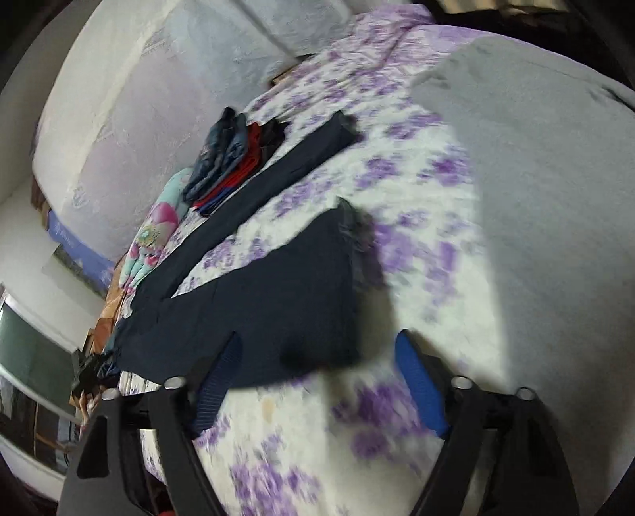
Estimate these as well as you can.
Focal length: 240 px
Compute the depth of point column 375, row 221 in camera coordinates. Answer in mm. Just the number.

161

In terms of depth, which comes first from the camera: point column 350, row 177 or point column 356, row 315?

point column 356, row 315

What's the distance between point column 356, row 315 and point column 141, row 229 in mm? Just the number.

809

